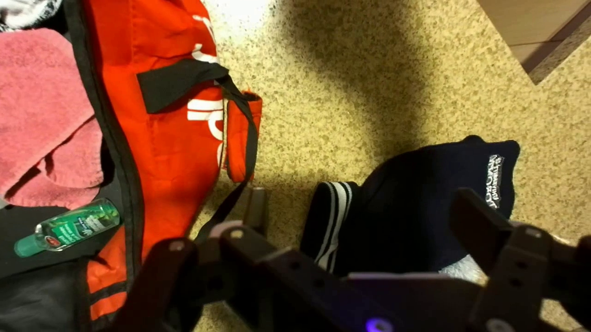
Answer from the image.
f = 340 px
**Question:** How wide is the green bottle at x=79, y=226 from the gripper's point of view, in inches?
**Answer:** 1.5 in

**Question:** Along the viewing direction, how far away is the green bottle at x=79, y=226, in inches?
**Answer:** 15.2 in

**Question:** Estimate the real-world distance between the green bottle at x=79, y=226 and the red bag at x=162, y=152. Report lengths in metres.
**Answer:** 0.154 m

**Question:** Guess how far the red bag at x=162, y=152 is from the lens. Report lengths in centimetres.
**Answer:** 33.0 cm

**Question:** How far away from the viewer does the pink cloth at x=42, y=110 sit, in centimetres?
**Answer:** 32.5 cm

